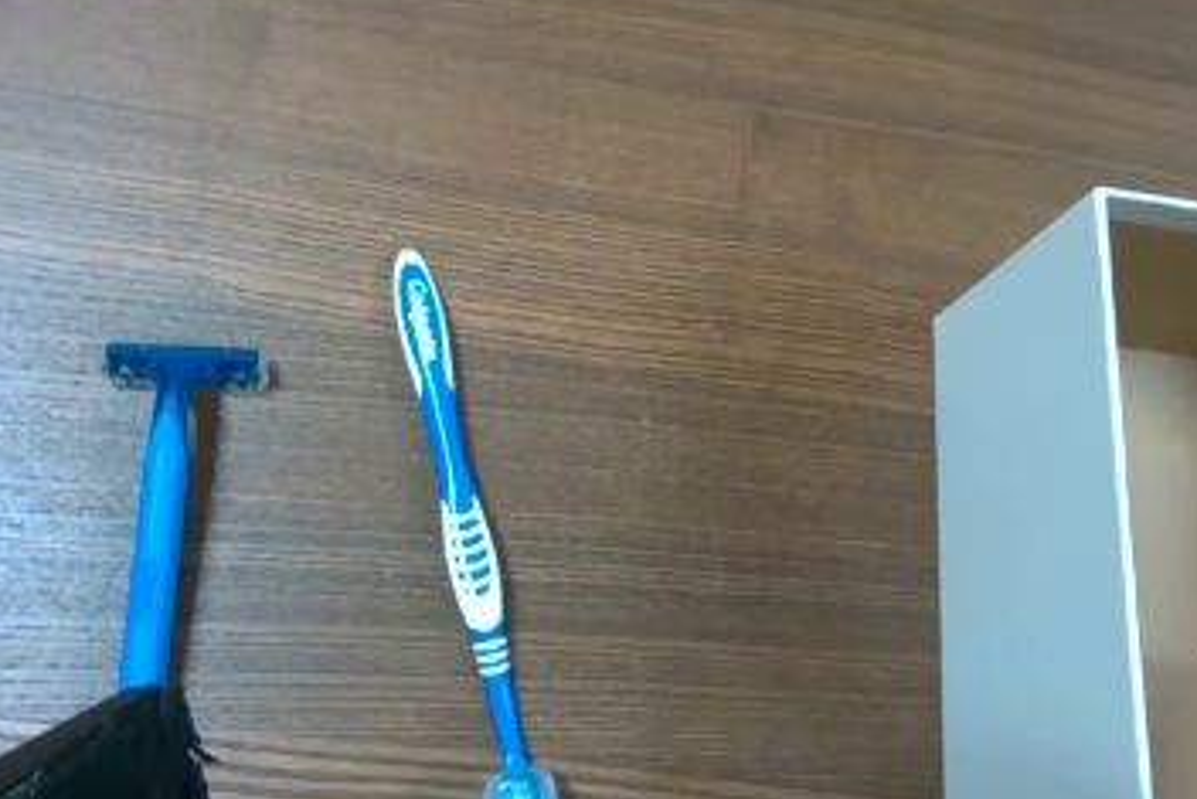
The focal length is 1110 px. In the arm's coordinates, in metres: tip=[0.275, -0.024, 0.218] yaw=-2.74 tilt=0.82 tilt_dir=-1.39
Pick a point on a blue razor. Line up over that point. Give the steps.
Blue razor: at (171, 368)
Where the gripper would land: (528, 741)
Gap right in the picture ≈ -0.105 m
Gap up in the picture ≈ 0.096 m
Picture right, in the arm's axes = (cos(yaw), sin(yaw)) = (cos(-2.74), sin(-2.74)) = (-0.920, -0.391)
Picture up, in the arm's axes = (-sin(yaw), cos(yaw)) = (0.391, -0.920)
Move = gap right × picture right + gap up × picture up = -0.105 × (-0.920, -0.391) + 0.096 × (0.391, -0.920) = (0.134, -0.047) m
Goal = tip + move = (0.275, -0.024) + (0.134, -0.047) = (0.409, -0.071) m
Distance to move = √(0.134² + (-0.047)²) = 0.142 m
Lined up before the move (within 0.02 m)? 0.142 ≥ 0.02, so no
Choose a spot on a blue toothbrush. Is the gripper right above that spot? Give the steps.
Blue toothbrush: at (518, 790)
Where the gripper would land: (528, 741)
Gap right in the picture ≈ -0.003 m
Gap up in the picture ≈ -0.013 m
Picture right, in the arm's axes = (cos(yaw), sin(yaw)) = (cos(-2.74), sin(-2.74)) = (-0.920, -0.391)
Picture up, in the arm's axes = (-sin(yaw), cos(yaw)) = (0.391, -0.920)
Move = gap right × picture right + gap up × picture up = -0.003 × (-0.920, -0.391) + (-0.013) × (0.391, -0.920) = (-0.002, 0.013) m
Goal = tip + move = (0.275, -0.024) + (-0.002, 0.013) = (0.273, -0.011) m
Distance to move = √((-0.002)² + 0.013²) = 0.013 m
Lined up (within 0.02 m)? 0.013 < 0.02, so yes
